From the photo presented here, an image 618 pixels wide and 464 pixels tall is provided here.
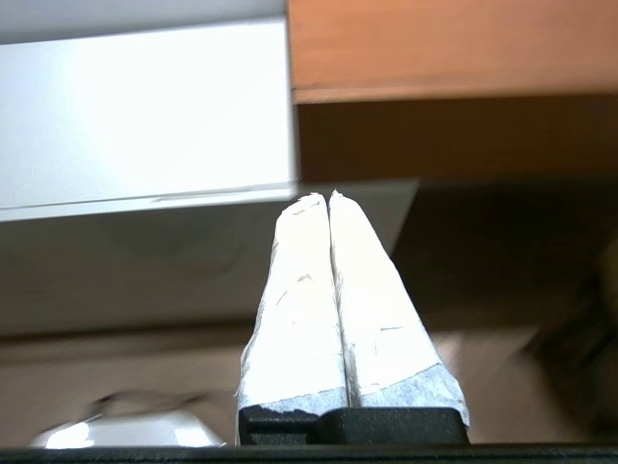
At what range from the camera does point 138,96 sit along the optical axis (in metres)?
0.602

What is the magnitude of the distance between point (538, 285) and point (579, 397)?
265mm

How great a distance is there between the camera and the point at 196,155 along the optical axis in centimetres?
54.7

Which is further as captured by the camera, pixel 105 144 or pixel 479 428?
pixel 479 428

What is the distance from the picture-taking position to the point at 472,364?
0.988 metres

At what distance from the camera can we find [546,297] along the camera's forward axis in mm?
1059

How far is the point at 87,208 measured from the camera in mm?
516

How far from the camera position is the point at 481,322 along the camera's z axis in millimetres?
1034

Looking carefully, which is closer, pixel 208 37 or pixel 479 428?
pixel 208 37

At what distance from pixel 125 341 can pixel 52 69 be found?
2.250ft

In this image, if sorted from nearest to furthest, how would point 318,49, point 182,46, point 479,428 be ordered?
1. point 318,49
2. point 182,46
3. point 479,428

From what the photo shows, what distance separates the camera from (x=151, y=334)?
106.1 centimetres

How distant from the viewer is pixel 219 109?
0.582 meters

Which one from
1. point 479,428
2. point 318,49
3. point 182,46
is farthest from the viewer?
point 479,428

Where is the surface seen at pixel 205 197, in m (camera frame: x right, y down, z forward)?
(-0.132, -0.043, 0.520)

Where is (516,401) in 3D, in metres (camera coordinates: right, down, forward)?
(0.465, 0.380, 0.950)

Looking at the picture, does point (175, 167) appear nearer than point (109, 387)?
Yes

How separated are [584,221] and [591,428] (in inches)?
20.80

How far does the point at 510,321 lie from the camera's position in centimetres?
103.4

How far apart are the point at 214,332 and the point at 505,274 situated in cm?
76.3

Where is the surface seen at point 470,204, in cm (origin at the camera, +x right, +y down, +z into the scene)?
(45.0, -7.7, 118.9)

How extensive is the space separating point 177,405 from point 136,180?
66.6 cm

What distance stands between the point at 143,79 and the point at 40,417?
33.97 inches
